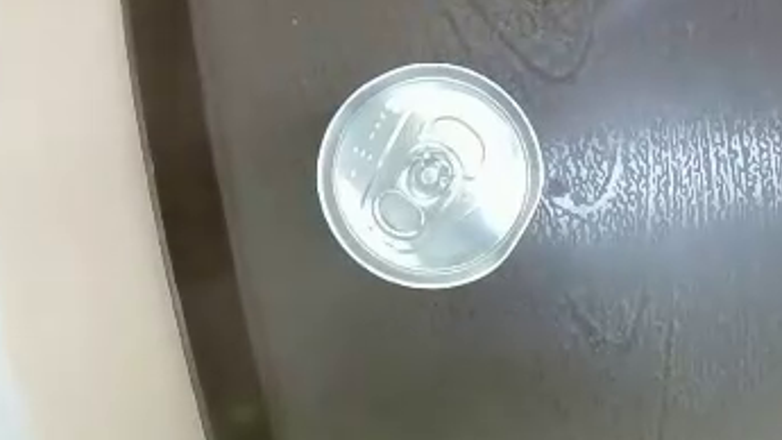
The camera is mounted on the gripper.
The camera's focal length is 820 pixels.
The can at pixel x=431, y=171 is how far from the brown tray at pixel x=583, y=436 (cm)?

Around 16.8cm.

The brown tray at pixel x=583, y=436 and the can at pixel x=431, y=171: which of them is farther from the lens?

Farther: the brown tray

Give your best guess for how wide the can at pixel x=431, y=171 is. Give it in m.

My estimate is 0.052m.

